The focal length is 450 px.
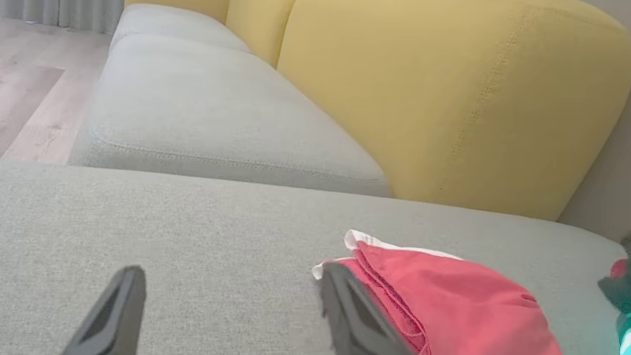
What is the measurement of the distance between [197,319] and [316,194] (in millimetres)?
286

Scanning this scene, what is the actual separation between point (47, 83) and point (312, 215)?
6.410 feet

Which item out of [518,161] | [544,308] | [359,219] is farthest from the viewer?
[518,161]

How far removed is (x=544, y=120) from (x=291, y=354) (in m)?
0.689

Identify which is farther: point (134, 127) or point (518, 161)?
point (518, 161)

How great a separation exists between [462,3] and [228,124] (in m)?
0.470

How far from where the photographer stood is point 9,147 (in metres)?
1.268

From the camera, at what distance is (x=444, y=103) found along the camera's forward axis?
839 mm

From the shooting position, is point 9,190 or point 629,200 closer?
point 9,190

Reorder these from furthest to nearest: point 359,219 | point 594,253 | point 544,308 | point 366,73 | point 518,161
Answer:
point 366,73 > point 518,161 > point 594,253 > point 359,219 > point 544,308

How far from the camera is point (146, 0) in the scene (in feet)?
8.943

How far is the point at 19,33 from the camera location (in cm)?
276.2

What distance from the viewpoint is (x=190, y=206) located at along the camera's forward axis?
1.451ft

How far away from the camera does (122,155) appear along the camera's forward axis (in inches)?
26.37

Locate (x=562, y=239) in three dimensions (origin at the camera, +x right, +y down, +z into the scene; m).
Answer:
(0.333, 0.087, 0.678)

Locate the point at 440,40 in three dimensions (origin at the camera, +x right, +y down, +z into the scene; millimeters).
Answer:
(220, -246, 887)

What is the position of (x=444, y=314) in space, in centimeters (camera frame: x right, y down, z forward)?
(8.8, 9.6, 33.0)

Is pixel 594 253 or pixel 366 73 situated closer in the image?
pixel 594 253

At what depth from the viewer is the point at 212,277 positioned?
13.54 inches

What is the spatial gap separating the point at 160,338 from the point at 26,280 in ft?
0.352

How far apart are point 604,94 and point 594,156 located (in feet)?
0.416

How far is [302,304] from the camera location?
0.348 m

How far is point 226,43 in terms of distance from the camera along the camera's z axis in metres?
1.721
